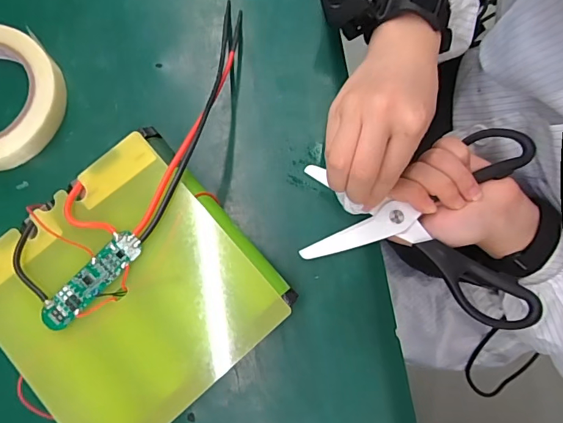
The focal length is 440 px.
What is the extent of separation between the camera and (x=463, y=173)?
1.028ft

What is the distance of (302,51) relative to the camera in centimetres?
35.0

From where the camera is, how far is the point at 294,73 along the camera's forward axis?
0.348 meters

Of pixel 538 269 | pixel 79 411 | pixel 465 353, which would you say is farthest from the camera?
pixel 465 353

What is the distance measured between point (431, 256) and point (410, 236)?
0.82 inches

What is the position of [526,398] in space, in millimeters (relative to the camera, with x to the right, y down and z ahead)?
(605, 460, 1076)

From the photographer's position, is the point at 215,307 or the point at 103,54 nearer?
the point at 215,307

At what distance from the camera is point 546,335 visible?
13.55 inches

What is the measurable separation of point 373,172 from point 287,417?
0.177 metres

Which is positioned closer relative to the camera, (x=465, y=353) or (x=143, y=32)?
(x=143, y=32)

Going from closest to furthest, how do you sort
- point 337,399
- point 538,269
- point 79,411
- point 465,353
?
point 79,411 < point 337,399 < point 538,269 < point 465,353

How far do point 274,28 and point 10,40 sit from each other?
0.674 ft

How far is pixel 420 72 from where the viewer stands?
0.285 metres

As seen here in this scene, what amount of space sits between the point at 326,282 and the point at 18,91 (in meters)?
0.282

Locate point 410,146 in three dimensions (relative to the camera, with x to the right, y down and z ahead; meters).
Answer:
(0.081, -0.041, 0.275)

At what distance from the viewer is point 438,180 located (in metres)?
0.313

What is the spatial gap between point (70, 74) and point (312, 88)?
0.197 metres

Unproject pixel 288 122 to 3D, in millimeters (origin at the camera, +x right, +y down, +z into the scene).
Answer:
(5, -69, 340)

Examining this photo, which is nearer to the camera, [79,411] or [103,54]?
[79,411]

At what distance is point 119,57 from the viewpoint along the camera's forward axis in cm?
35.6

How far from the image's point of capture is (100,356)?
0.800 feet

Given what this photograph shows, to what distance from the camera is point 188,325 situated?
0.811 ft

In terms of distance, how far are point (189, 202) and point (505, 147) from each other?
26.9 centimetres
